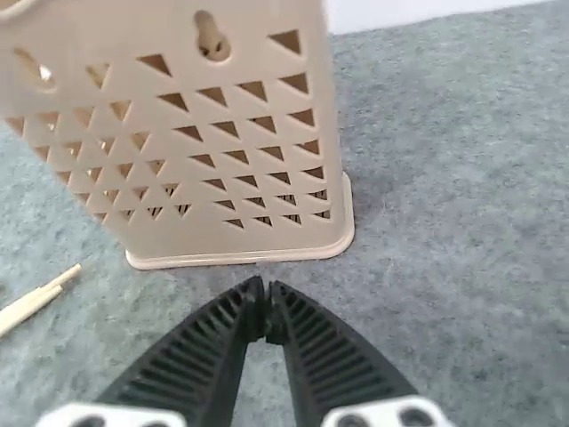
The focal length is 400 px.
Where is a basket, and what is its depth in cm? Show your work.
Position in the image: (223, 133)
Opposite edges: (20, 134), (338, 134)
Size in pixels = 338 − 20 = 318 px
Real size ≈ 13.5 cm
Distance from the camera = focal length × real size ÷ size in pixels = 400 × 13.5 ÷ 318 = 17.0 cm
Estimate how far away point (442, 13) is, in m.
0.378
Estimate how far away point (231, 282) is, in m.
0.227
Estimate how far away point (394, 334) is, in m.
0.192
